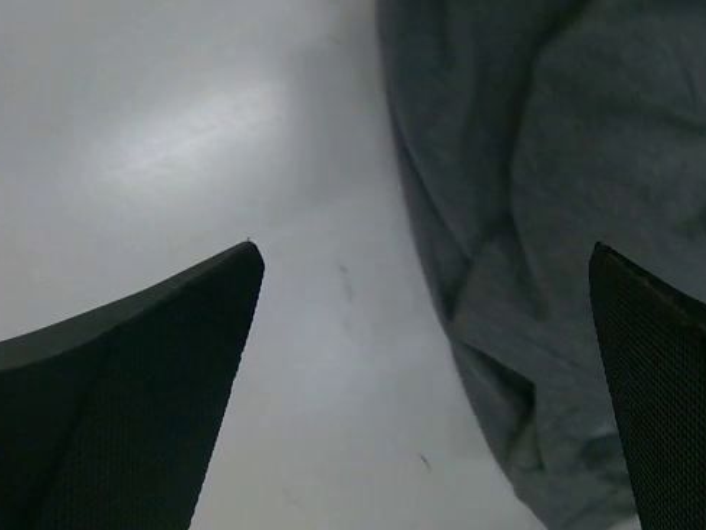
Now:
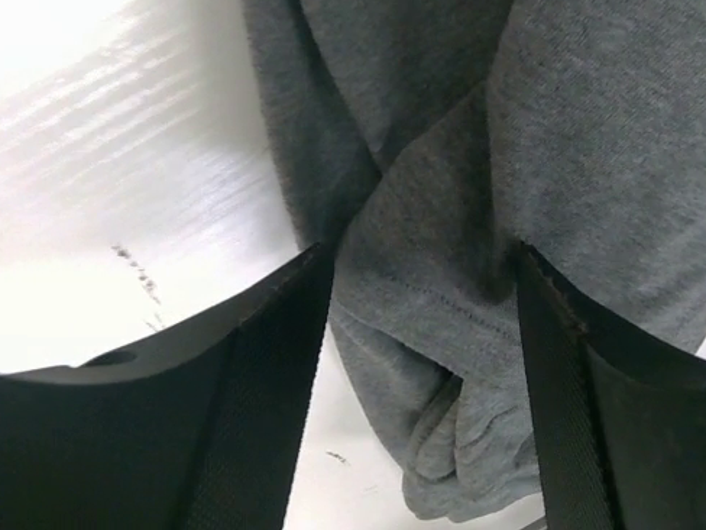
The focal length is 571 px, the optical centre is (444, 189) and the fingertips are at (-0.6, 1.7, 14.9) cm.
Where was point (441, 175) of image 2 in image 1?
[502, 260]
